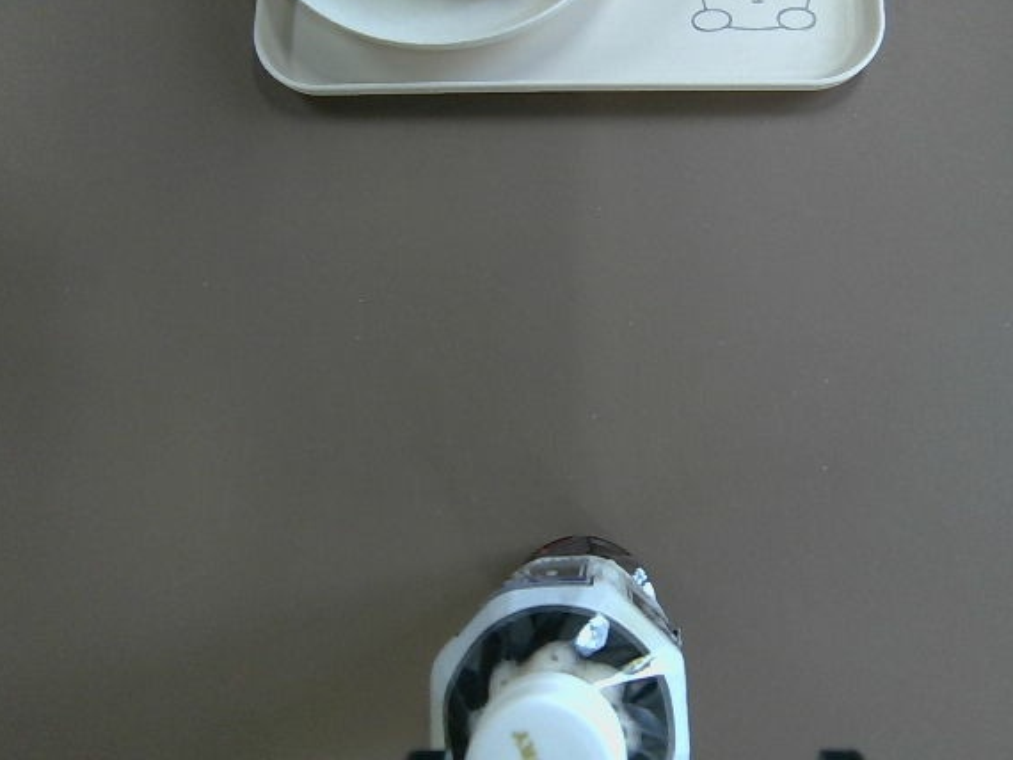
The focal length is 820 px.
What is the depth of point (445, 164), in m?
0.402
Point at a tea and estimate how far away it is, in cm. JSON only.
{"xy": [553, 705], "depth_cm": 15.5}
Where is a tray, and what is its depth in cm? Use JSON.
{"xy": [576, 64], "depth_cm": 40.5}
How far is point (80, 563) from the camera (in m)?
0.375
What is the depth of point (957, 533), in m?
0.353
